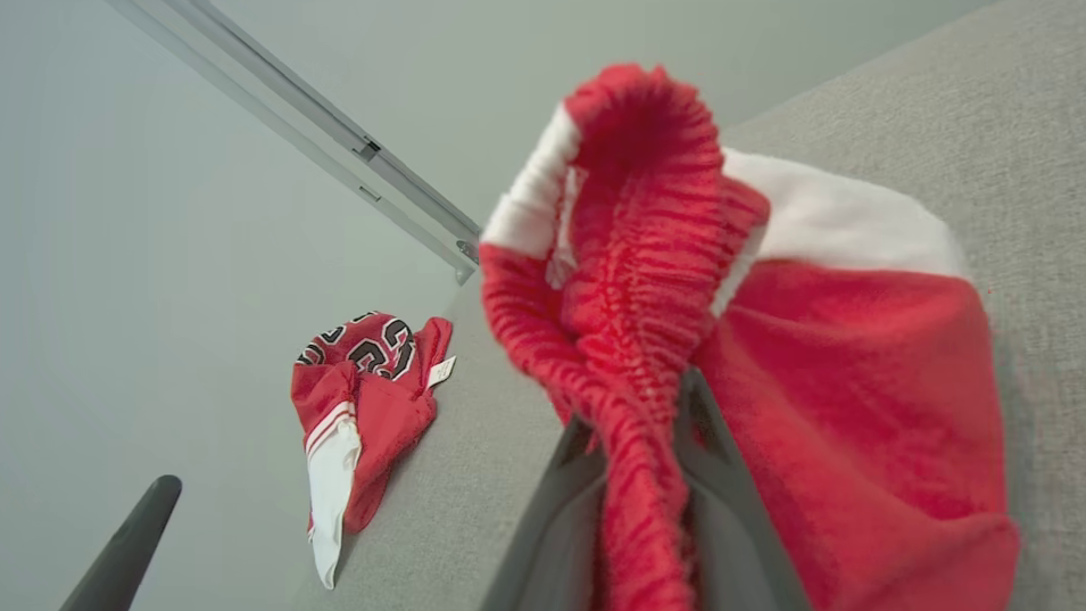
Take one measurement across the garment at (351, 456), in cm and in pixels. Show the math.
Real size ≈ 24.9 cm
Edge pixels: (326, 586), (379, 313)
Size in pixels = √((379 - 326)² + (586 - 313)²) = 278 px
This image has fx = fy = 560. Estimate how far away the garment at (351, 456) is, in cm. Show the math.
Depth = focal length · real size / size in pixels = 560 · 24.9 / 278 = 50.2 cm
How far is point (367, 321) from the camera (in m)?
0.55
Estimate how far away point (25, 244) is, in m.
0.64
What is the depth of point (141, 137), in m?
0.74
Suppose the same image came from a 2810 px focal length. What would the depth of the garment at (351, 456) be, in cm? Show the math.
Depth = focal length · real size / size in pixels = 2810 · 24.9 / 278 = 251.7 cm
